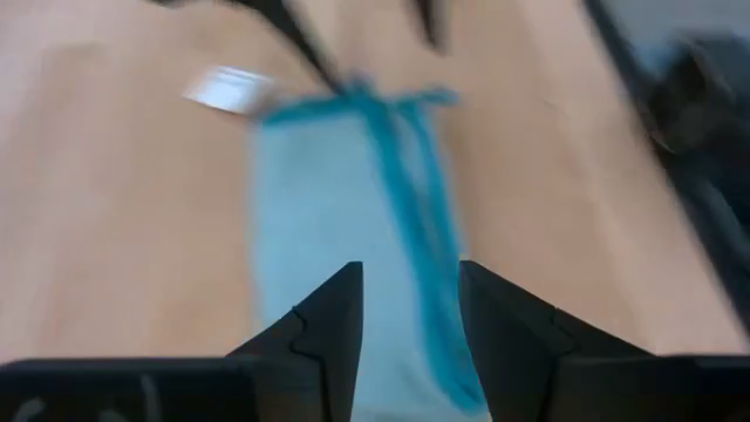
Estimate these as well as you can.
Measured from the fingertips, the small pale tag is 9 in away.
